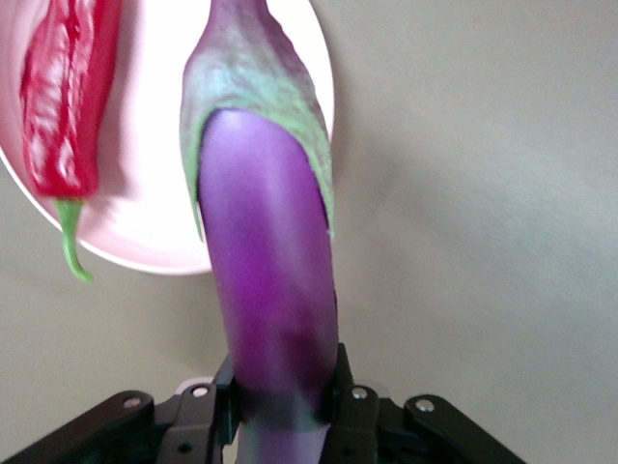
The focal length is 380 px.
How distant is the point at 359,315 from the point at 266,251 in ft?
0.588

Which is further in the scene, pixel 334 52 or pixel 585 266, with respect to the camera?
pixel 585 266

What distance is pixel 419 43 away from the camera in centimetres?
20.6

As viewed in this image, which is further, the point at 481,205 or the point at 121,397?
the point at 481,205

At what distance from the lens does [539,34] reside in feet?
0.657

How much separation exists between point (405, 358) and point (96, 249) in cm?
22.0

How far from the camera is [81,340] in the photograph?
0.284 m

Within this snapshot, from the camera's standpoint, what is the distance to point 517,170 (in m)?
0.223

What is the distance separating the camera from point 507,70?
0.207m

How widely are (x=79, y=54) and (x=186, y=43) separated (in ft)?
0.180

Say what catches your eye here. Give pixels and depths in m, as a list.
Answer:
- purple eggplant (271, 290): 0.100 m
- red chili pepper (65, 106): 0.195 m

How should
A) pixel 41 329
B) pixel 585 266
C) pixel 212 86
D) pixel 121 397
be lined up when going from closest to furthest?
pixel 212 86
pixel 121 397
pixel 585 266
pixel 41 329

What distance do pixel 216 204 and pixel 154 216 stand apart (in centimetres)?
17.1

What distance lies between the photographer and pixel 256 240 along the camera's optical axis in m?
0.093

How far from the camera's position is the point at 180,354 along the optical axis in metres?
0.281

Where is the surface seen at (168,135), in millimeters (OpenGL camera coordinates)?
(-88, 62, -229)

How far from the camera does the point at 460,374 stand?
0.270 metres

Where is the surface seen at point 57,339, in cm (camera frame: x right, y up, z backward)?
(-19.6, -8.0, -28.6)
